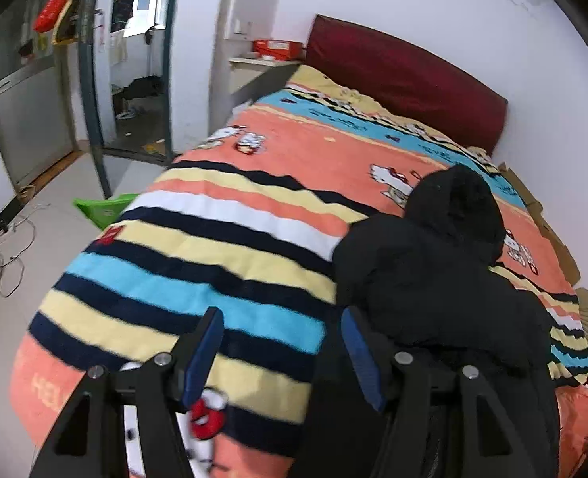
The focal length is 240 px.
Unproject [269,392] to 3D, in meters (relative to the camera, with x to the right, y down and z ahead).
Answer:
(-0.022, 0.150, 0.203)

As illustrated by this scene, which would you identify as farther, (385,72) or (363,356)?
(385,72)

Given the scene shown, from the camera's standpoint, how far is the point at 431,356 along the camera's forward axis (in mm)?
220

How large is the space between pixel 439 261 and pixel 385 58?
58.45 inches

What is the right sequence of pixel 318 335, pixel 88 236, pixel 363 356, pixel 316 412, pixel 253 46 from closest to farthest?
pixel 363 356, pixel 316 412, pixel 318 335, pixel 88 236, pixel 253 46

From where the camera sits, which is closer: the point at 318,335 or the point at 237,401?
the point at 237,401

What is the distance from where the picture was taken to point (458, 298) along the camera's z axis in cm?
22.7

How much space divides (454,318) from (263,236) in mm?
287

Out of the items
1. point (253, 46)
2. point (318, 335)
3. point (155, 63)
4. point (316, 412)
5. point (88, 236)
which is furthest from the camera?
point (155, 63)

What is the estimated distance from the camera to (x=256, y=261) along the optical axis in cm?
33.6

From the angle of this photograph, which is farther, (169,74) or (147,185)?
(147,185)

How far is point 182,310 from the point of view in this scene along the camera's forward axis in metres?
0.260

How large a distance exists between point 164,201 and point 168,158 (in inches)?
43.73

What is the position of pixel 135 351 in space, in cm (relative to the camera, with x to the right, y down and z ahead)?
(-17.0, 12.1, 20.0)

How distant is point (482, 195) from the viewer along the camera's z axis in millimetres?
497

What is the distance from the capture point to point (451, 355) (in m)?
0.207

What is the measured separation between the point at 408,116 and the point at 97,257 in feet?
5.534

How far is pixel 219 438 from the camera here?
16.5 cm

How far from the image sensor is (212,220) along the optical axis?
375mm

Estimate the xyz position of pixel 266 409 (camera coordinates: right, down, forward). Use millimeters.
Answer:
(-25, 162, 190)

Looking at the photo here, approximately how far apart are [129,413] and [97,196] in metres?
1.397

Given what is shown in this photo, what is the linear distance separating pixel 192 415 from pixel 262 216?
0.308 m

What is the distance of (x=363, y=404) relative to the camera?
0.608 ft
